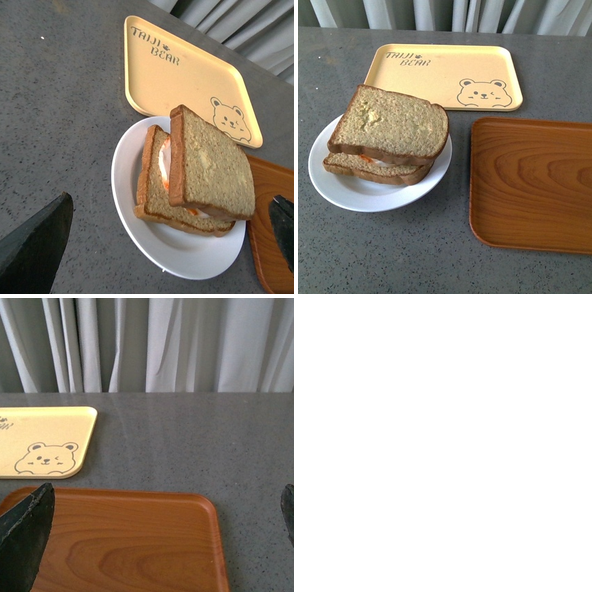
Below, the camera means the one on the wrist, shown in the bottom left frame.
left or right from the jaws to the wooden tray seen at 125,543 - left
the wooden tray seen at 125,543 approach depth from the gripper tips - 6.0 inches
